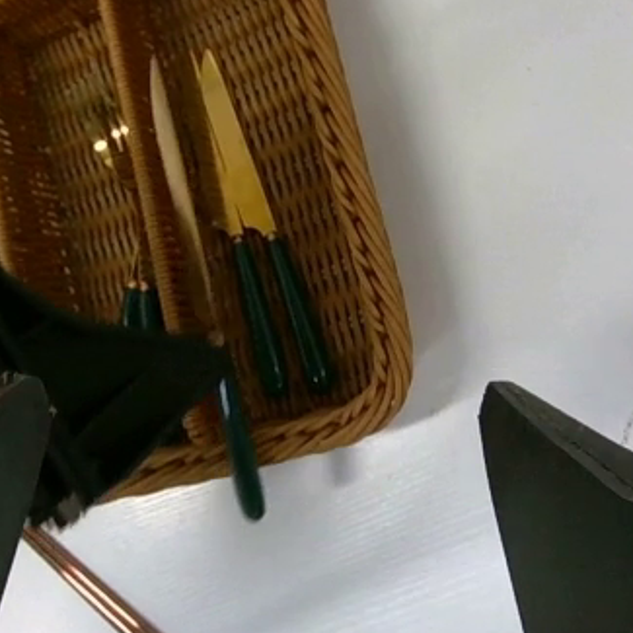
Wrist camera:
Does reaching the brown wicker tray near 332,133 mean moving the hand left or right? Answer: right
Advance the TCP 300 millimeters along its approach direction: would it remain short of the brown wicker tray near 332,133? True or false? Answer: false
